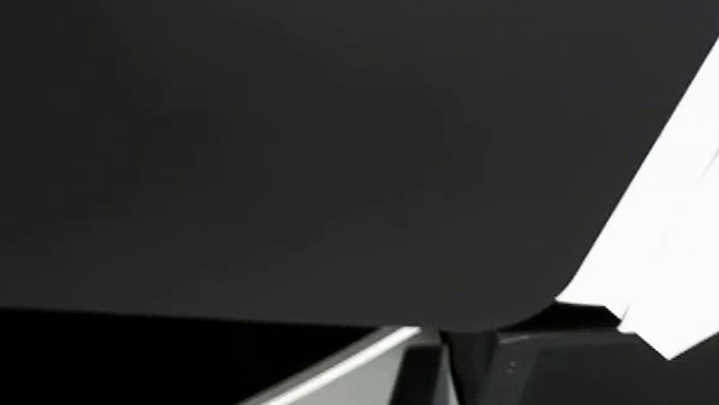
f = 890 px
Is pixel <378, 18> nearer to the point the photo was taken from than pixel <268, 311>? yes
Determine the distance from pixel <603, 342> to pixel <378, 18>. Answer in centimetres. ~82.4 centimetres
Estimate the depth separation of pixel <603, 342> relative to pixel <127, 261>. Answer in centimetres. About 64.2 centimetres.
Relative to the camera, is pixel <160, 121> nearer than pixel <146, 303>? yes
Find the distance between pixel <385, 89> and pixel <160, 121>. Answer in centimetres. Somewhere around 10.0 centimetres.
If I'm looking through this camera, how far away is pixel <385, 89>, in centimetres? I'd say 42.2 centimetres.
